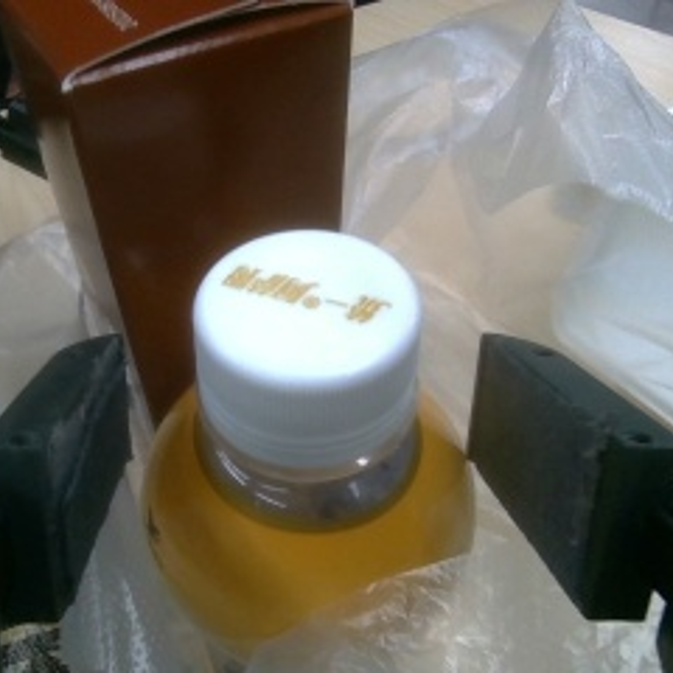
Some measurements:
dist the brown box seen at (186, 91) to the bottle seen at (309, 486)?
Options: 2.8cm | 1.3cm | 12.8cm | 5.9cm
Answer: 5.9cm
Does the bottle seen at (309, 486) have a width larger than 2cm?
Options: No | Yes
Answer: Yes
